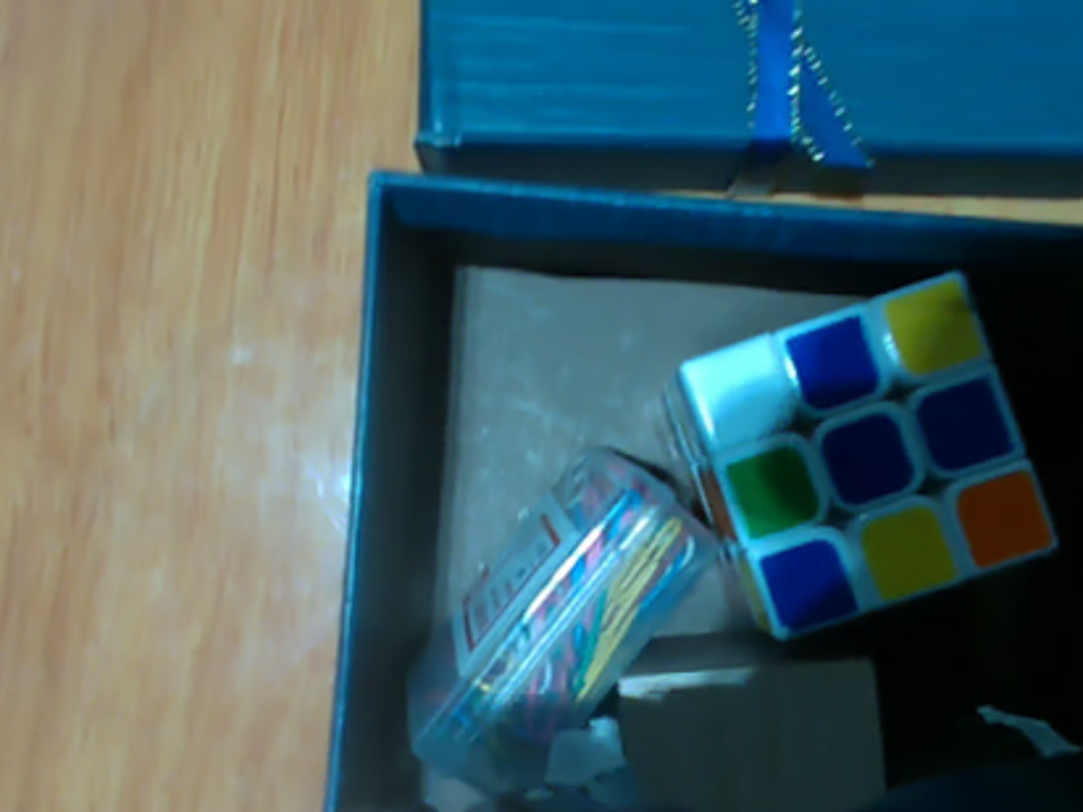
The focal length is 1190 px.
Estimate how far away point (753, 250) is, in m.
0.233
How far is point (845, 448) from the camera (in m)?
0.218
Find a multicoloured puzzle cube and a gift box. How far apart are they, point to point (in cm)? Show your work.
Multicoloured puzzle cube: at (842, 419), depth ≈ 21.9 cm
Gift box: at (895, 95), depth ≈ 24.6 cm
Offset in the image plane ≈ 7.0 cm
Depth offset = 24.6 - 21.9 = 2.7 cm
Total distance = sqrt(offset in the image plane^2 + depth offset^2) = sqrt(7.0^2 + 2.7^2) = 7.5 cm
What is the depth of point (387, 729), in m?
0.249
